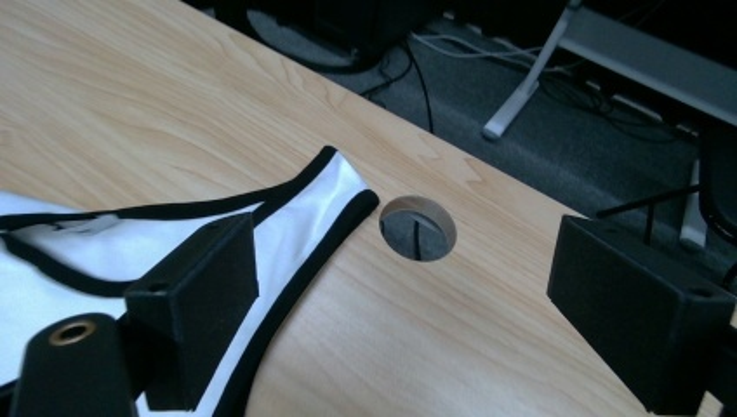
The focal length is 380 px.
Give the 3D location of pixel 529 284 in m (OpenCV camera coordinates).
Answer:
(0.097, 0.046, 0.226)

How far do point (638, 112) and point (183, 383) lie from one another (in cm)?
211.9

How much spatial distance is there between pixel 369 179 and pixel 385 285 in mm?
78

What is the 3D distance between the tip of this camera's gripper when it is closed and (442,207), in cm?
14.5

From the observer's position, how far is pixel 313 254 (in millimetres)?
207

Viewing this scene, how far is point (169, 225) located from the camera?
21.1 cm

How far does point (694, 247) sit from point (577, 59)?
3.053ft

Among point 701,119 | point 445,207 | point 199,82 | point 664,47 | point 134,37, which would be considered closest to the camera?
point 445,207

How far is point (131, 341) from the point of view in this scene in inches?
2.45

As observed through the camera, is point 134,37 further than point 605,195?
No

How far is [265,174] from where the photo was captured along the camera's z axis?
0.804 ft

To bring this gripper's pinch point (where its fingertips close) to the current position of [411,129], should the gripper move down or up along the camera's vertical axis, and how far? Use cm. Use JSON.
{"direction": "up", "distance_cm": 6.8}

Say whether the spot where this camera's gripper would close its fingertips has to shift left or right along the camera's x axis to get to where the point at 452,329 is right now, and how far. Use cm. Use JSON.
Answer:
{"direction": "right", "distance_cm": 3.6}

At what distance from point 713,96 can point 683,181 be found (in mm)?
331

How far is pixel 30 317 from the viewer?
171 mm

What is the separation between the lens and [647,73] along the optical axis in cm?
133.6

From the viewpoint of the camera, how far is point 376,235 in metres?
0.230

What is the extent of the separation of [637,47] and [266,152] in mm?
1541

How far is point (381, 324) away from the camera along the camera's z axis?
0.197 m

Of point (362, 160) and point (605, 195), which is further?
point (605, 195)

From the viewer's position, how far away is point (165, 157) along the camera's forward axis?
24.0cm

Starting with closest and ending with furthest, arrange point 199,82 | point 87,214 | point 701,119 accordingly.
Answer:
1. point 87,214
2. point 199,82
3. point 701,119

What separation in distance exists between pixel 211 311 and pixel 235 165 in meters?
0.187

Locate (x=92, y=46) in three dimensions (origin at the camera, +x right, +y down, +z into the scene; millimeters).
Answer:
(-216, -128, 295)

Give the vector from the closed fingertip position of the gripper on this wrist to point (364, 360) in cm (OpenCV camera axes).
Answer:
(-1.1, 6.8, 7.3)

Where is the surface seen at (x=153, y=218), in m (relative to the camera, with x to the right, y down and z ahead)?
(-0.120, 0.006, 0.212)

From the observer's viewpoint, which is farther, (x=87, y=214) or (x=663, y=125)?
(x=663, y=125)
